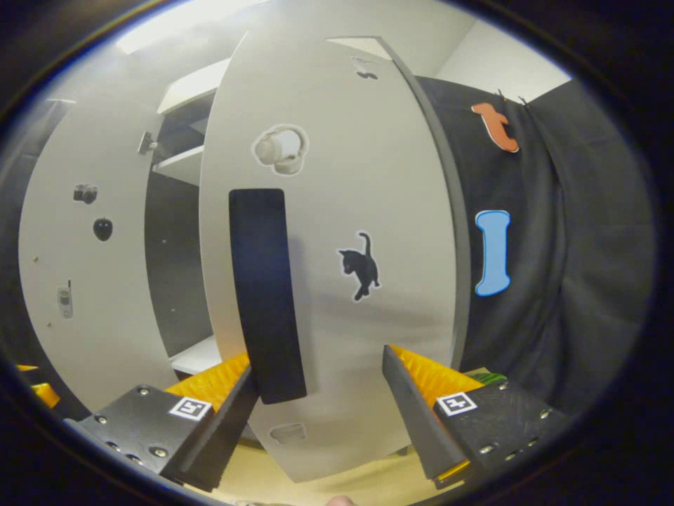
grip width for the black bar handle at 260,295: 3.1 cm
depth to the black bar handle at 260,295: 11.4 cm
